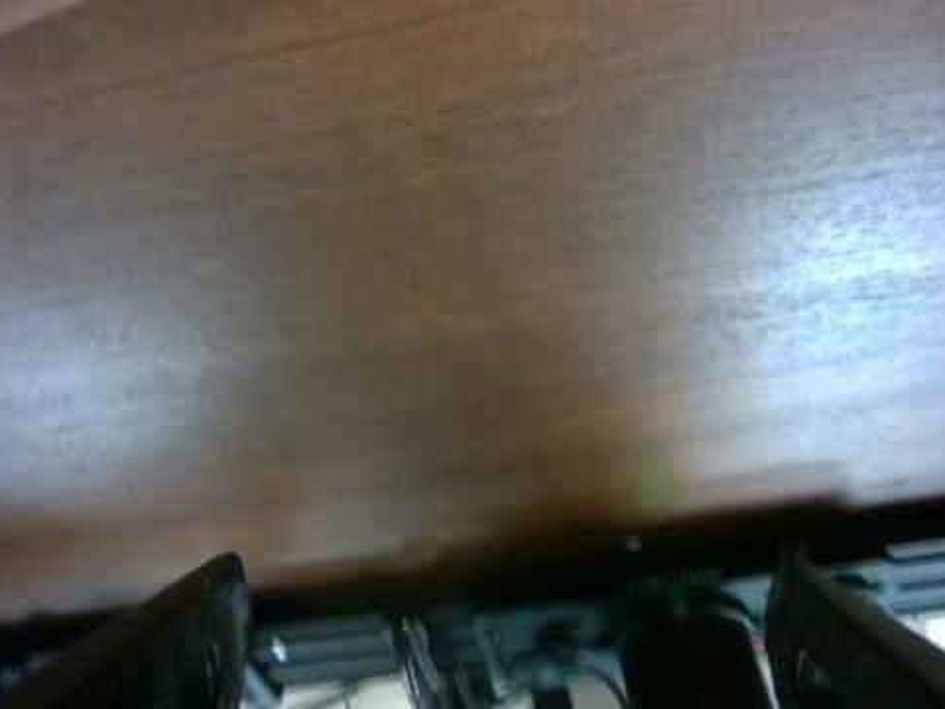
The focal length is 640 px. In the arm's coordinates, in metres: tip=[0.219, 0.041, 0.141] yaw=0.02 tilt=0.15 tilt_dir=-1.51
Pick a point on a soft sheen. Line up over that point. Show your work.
Soft sheen: at (871, 235)
Where the gripper would land: (510, 215)
Offset right in the image ≈ 0.129 m
Offset up in the image ≈ -0.007 m
Image right, in the arm's axes = (cos(yaw), sin(yaw)) = (cos(0.02), sin(0.02)) = (1.000, 0.020)
Image up, in the arm's axes = (-sin(yaw), cos(yaw)) = (-0.020, 1.000)
Move = offset right · image right + offset up · image up = 0.129 · (1.000, 0.020) + (-0.007) · (-0.020, 1.000) = (0.129, -0.004) m
Goal = tip + move = (0.219, 0.041) + (0.129, -0.004) = (0.348, 0.037) m
Distance to move = √(0.129² + (-0.004)²) = 0.129 m
Lined up already (within 0.02 m)? 0.129 ≥ 0.02, so no
